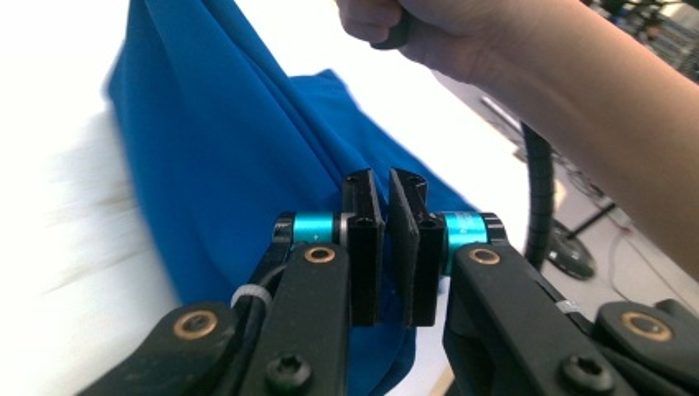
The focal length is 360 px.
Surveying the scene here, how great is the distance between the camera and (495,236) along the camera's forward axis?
0.289 feet

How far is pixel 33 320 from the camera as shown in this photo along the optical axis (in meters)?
0.134

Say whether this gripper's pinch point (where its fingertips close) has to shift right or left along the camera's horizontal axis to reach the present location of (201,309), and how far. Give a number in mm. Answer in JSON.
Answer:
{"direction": "left", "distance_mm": 35}

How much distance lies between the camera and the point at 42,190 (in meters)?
0.169

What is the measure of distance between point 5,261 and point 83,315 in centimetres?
3.9

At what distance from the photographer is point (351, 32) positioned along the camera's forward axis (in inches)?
7.80

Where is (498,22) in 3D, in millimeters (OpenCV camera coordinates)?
(71, -84, 170)

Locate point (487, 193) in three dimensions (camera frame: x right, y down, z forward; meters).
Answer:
(0.138, -0.004, 0.358)

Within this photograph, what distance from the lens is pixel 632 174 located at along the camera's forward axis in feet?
0.574

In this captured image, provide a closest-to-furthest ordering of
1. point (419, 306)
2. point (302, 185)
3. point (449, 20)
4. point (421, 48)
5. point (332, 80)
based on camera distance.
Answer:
point (419, 306), point (302, 185), point (449, 20), point (421, 48), point (332, 80)

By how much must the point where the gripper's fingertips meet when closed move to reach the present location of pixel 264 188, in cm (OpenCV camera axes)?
(-4.4, -0.6, 3.3)

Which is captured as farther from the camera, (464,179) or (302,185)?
(464,179)

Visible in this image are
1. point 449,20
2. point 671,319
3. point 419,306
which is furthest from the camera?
point 449,20

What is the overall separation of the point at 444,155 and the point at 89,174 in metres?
0.302

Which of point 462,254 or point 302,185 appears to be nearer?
point 462,254

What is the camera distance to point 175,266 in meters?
0.162

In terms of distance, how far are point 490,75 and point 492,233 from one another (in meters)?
0.131

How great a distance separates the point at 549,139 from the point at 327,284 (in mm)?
173

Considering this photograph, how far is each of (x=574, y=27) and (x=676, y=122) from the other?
62 millimetres

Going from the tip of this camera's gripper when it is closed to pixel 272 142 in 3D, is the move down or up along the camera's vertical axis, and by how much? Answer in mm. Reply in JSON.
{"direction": "up", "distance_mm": 24}

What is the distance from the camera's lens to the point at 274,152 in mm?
142

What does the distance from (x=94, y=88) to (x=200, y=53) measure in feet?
0.432

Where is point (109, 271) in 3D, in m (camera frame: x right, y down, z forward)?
(-0.107, 0.033, 0.158)

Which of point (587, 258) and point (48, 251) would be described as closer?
point (48, 251)

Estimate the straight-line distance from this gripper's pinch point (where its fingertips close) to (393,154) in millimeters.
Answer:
214

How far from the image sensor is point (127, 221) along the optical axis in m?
0.176

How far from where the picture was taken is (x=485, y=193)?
357 mm
